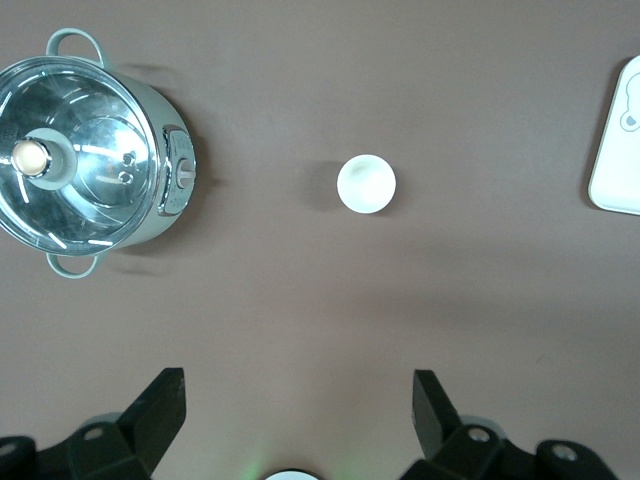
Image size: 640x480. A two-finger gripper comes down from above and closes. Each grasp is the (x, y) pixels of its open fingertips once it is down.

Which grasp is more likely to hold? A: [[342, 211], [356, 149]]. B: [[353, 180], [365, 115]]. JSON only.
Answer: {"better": "A", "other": "finger_hits_object"}

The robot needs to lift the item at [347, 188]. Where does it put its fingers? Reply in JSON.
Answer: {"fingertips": [[360, 216], [369, 151]]}

